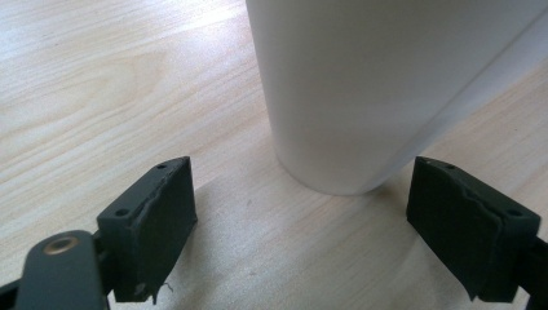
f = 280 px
[INFO] greater camera distance (the spot at pixel (420, 190), the spot at pixel (397, 140)): spot at pixel (420, 190)
[INFO] closer one (the spot at pixel (14, 278), the spot at pixel (246, 120)): spot at pixel (14, 278)
[INFO] distance camera to the spot at pixel (173, 206) (inches): 3
